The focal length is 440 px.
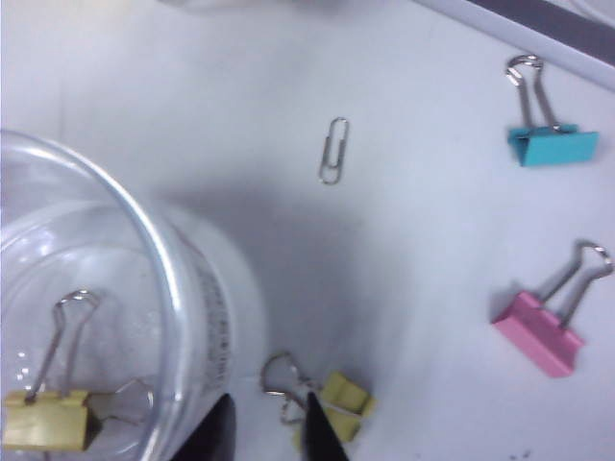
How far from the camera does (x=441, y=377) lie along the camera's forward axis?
0.488 ft

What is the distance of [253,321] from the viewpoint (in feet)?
0.501

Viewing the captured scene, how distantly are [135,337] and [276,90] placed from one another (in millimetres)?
107

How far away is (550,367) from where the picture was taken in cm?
14.4

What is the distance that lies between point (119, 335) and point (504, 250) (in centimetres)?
13.9

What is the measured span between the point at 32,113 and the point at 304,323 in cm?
13.4

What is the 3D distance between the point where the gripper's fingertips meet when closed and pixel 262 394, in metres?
0.055

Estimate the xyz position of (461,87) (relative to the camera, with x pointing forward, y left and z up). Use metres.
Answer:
(0.177, -0.060, 0.057)

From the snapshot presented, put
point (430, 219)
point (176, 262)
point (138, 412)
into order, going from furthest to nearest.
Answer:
1. point (430, 219)
2. point (138, 412)
3. point (176, 262)

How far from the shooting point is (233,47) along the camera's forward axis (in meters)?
0.181

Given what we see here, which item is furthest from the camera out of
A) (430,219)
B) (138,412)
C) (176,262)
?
(430,219)

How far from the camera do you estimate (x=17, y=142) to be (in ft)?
0.336

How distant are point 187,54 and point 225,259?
8.8 centimetres

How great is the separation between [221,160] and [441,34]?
0.347ft

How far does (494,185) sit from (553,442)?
0.295 feet

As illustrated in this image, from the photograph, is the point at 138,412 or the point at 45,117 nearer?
the point at 138,412

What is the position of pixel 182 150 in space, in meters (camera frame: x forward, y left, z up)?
(0.169, 0.050, 0.030)

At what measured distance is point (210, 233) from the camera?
160 millimetres

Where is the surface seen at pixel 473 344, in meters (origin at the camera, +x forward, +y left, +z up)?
(0.152, -0.055, -0.040)

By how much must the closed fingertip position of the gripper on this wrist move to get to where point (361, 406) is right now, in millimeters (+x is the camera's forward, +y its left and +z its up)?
(47, -25, -21)

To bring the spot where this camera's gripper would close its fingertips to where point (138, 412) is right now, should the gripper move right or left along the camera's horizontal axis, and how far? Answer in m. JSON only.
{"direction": "left", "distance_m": 0.048}

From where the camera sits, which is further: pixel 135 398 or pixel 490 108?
pixel 490 108

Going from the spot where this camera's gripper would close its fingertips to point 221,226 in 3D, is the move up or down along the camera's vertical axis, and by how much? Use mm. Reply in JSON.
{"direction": "up", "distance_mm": 38}

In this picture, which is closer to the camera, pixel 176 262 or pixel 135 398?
pixel 176 262

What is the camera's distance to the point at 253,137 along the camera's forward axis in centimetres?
17.1

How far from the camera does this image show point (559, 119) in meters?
0.173

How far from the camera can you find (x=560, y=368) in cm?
14.0
